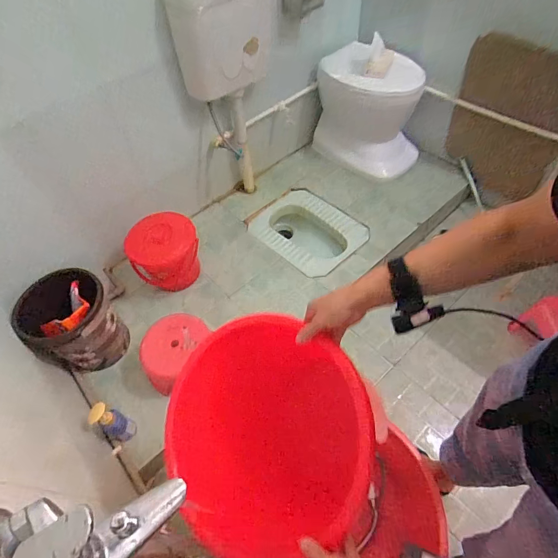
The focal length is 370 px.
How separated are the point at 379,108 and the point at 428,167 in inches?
14.86

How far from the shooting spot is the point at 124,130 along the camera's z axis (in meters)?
1.395

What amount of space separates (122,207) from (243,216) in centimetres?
53.2

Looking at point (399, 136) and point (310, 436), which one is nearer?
point (310, 436)

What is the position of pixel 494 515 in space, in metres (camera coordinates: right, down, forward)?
(0.615, 0.675, 1.044)

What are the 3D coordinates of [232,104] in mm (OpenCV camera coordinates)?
(-187, -699, 1467)

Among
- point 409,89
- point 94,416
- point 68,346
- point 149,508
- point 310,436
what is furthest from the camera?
point 409,89

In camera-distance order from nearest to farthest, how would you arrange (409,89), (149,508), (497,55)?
(149,508), (497,55), (409,89)

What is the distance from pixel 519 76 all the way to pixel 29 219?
6.016 ft

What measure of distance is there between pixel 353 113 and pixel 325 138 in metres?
0.153

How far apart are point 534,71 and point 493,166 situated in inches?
16.72

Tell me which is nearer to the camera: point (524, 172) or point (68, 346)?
point (68, 346)

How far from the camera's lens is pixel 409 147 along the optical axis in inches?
66.37

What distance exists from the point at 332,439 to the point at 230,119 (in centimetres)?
132.5

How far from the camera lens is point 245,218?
5.698 feet

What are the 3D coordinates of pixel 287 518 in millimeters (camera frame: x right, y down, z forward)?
(13, 399, 610)

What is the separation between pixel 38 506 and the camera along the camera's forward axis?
0.382m

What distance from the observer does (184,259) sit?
136.6 centimetres

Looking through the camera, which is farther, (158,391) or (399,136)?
(399,136)

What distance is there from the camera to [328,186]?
175.7 centimetres

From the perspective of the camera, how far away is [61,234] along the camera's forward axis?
145.3 cm

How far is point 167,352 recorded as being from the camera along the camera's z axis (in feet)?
3.847

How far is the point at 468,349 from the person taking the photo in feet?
4.216
